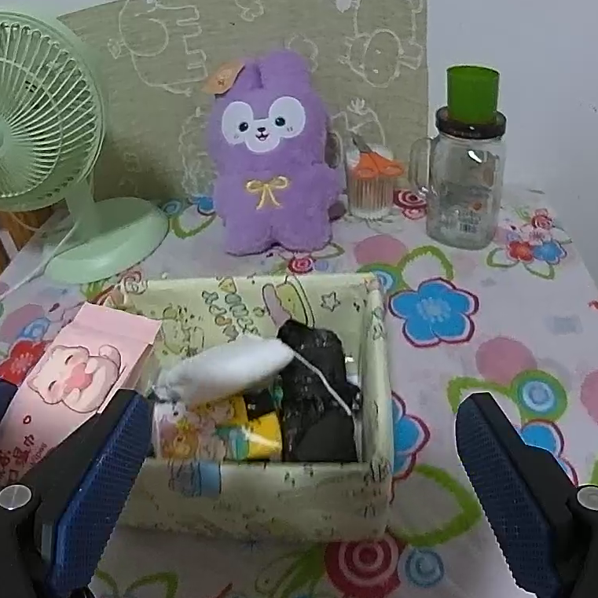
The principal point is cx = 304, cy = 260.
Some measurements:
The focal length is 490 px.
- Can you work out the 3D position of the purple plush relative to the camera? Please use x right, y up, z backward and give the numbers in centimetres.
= (-2.6, 8.5, -49.7)
